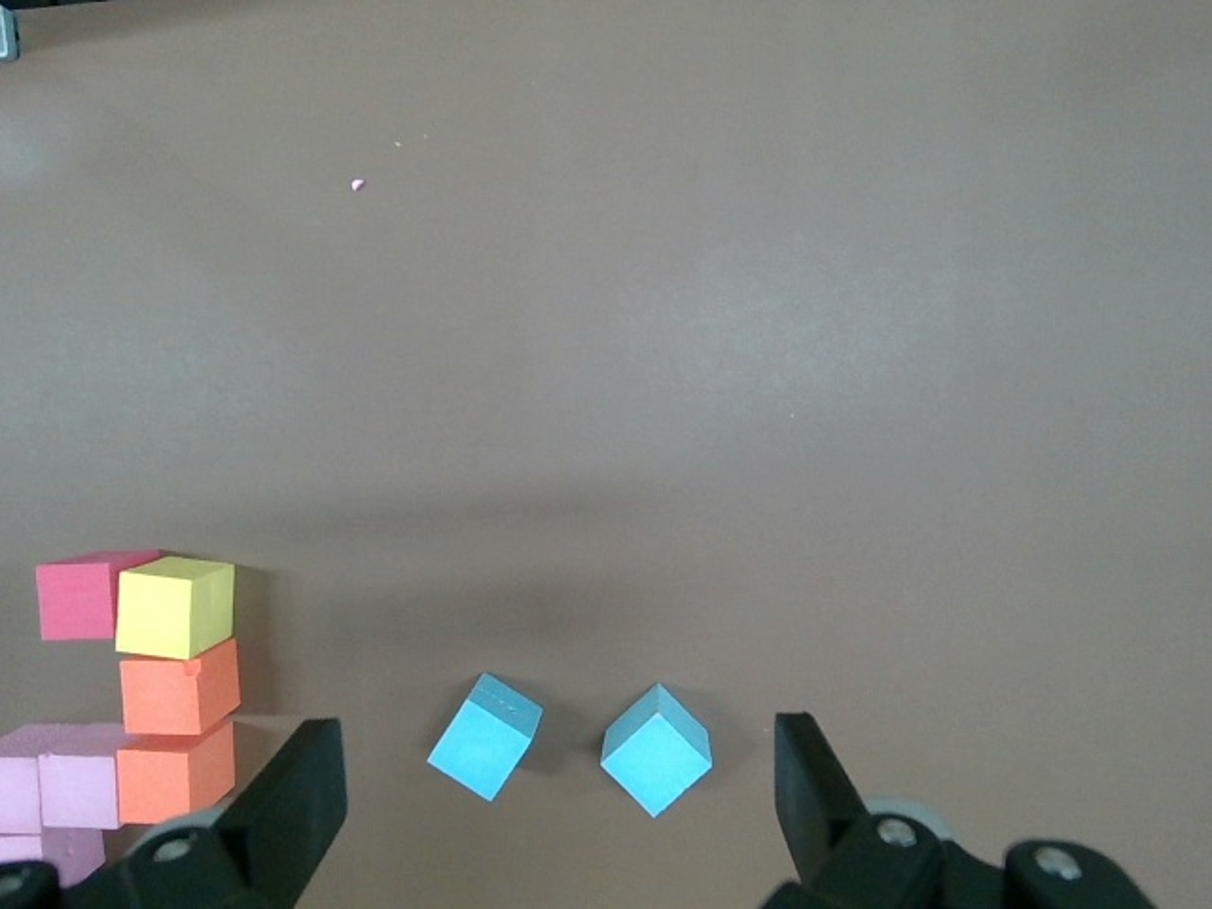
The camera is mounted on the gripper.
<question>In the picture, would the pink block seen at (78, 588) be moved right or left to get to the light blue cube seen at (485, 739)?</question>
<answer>right</answer>
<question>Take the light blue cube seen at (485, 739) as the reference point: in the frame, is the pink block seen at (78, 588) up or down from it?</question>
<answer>up</answer>
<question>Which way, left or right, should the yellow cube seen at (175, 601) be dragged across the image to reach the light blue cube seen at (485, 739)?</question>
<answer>right</answer>
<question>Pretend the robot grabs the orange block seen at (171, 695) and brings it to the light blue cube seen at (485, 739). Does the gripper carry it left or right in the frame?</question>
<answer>right</answer>
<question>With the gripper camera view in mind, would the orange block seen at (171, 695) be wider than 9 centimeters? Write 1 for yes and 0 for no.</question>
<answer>0</answer>
